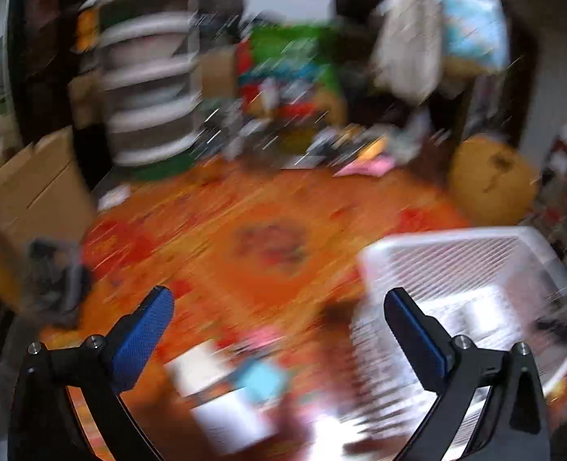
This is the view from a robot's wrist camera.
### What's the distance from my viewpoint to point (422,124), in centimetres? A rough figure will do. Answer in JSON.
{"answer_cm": 78}

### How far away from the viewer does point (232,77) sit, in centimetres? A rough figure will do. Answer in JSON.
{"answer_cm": 82}

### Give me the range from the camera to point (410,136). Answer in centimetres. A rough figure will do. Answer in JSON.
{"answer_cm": 82}

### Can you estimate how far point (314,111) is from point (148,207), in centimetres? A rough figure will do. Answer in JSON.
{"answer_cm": 44}

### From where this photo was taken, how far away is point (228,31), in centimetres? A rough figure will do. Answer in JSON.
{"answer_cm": 71}

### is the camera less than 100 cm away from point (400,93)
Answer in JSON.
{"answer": true}

